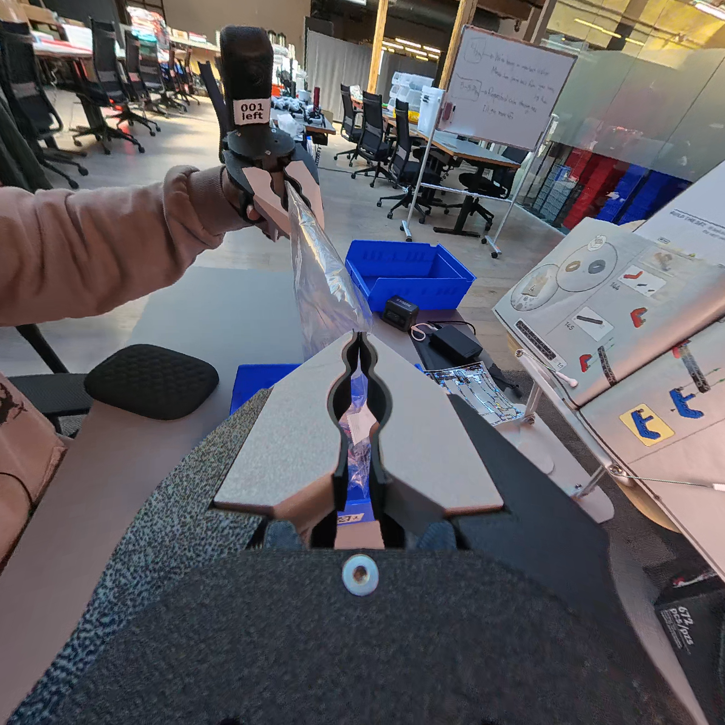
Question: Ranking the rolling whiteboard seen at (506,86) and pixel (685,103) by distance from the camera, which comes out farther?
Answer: Of the rolling whiteboard seen at (506,86) and pixel (685,103), the one with the larger depth is pixel (685,103).

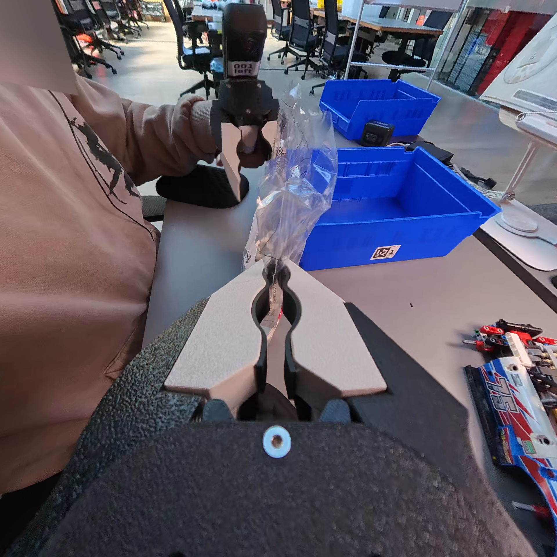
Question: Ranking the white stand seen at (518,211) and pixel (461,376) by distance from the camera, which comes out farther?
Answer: Of the white stand seen at (518,211) and pixel (461,376), the one with the larger depth is the white stand seen at (518,211).

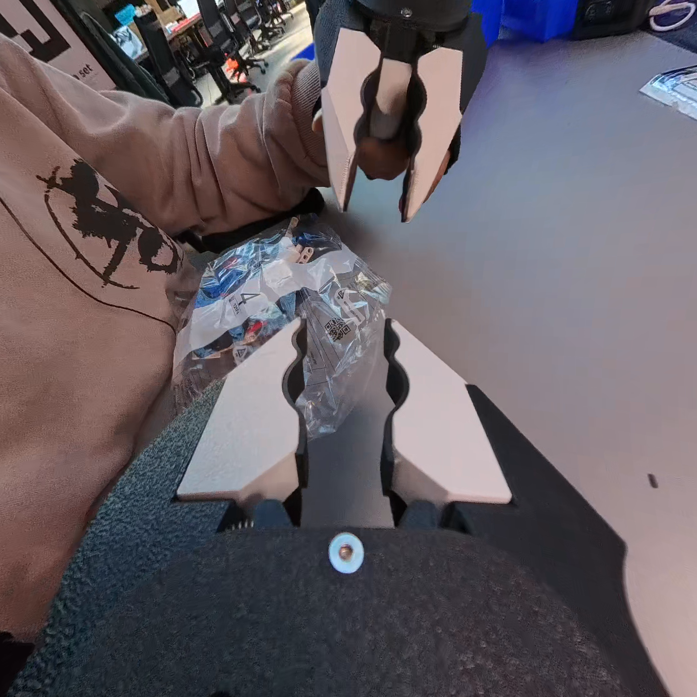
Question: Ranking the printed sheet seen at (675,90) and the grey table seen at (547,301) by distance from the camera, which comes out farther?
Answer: Of the printed sheet seen at (675,90) and the grey table seen at (547,301), the one with the larger depth is the printed sheet.

